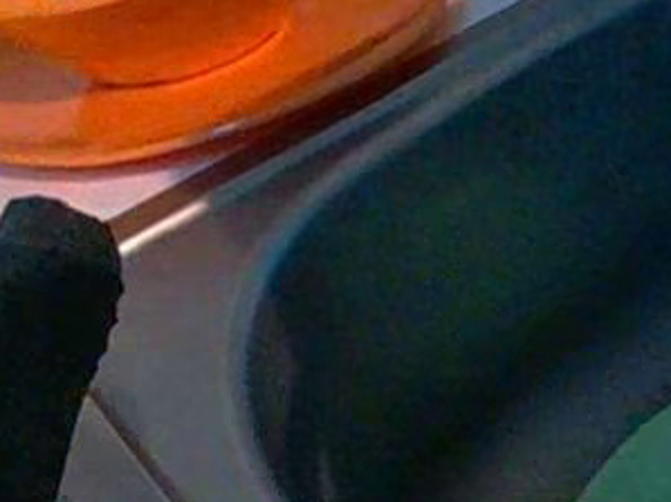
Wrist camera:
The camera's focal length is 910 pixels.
### What's the camera's distance to pixel 162,252?
Options: 14 centimeters | 115 centimeters | 57 centimeters | 28 centimeters
28 centimeters

### What is the distance between pixel 344,283 and pixel 182,292, measured point to point?
Options: 23 centimeters | 6 centimeters | 11 centimeters
6 centimeters

### What's the depth to pixel 182,292?
Options: 26 centimeters | 13 centimeters
26 centimeters

